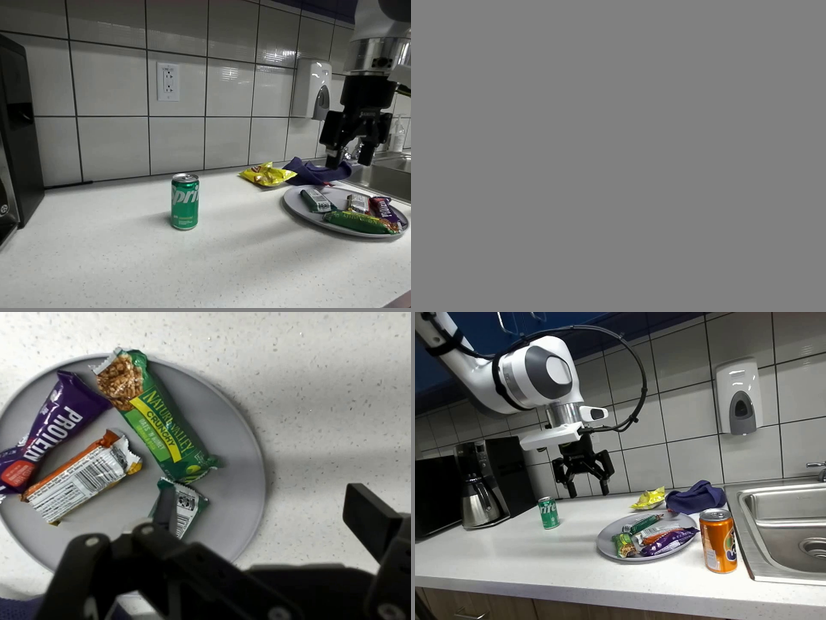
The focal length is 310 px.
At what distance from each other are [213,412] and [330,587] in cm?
21.2

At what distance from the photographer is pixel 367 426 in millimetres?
296

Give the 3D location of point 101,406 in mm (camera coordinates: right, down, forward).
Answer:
(-90, -52, 269)

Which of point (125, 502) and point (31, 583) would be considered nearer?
point (125, 502)

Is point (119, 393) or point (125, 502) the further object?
point (125, 502)

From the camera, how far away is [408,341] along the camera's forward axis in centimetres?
26.4

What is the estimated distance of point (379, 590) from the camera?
7.6 centimetres

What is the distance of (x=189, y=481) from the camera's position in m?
0.305

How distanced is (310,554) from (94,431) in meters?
0.269

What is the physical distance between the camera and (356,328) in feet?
0.848

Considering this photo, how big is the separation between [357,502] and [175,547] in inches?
3.77

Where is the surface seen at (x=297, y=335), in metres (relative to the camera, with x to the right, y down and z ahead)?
(0.076, -0.109, 0.260)

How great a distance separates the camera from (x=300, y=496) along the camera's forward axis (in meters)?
0.327

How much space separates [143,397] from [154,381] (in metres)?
0.016

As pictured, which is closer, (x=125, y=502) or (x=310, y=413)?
(x=310, y=413)

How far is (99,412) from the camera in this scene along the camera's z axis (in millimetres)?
273

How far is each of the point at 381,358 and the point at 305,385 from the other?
0.220ft

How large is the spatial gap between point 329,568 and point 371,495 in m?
0.067

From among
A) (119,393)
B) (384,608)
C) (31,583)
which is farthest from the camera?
(31,583)

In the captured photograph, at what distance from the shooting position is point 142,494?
1.045 ft

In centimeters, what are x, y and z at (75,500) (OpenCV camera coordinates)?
(-12.0, 3.2, 28.8)

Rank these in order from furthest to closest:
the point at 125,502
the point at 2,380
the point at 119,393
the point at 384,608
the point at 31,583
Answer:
the point at 31,583, the point at 125,502, the point at 2,380, the point at 119,393, the point at 384,608

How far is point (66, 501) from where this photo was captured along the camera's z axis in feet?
0.946
